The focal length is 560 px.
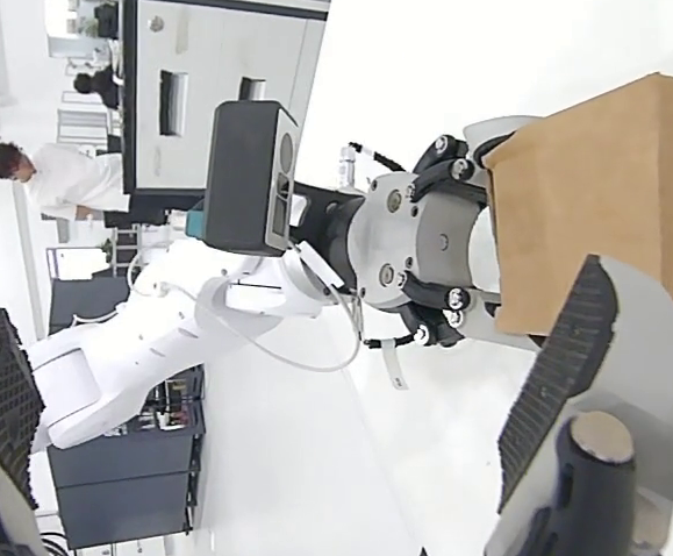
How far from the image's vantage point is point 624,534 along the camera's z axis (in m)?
0.07

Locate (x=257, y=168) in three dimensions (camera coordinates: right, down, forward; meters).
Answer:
(-0.036, -0.047, 0.237)

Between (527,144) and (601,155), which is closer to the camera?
(601,155)

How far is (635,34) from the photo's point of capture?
27.7 centimetres

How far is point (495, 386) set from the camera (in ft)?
1.27

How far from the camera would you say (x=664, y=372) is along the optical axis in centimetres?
8.4

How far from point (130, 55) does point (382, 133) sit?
0.54 meters

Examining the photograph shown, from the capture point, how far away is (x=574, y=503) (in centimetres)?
7.0

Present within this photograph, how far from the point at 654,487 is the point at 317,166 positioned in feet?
2.01

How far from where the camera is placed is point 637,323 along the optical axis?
0.09 metres

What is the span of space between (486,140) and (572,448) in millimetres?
203

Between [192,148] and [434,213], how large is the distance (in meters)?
0.83

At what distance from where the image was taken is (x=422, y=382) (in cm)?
47.7

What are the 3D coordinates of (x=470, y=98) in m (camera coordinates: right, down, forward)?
(0.093, -0.130, 0.406)

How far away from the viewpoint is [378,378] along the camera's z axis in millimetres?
554

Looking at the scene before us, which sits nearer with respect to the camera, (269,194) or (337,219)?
(269,194)

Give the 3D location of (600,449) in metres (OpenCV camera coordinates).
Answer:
(0.034, 0.023, 0.074)

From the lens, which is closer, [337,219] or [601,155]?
[601,155]

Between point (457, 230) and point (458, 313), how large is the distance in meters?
0.04

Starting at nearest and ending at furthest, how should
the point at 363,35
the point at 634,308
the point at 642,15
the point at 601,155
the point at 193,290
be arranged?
the point at 634,308 < the point at 601,155 < the point at 642,15 < the point at 193,290 < the point at 363,35

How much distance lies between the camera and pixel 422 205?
0.27 m

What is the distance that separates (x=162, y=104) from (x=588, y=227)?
88.2 cm

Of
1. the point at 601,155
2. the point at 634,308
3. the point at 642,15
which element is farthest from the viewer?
the point at 642,15
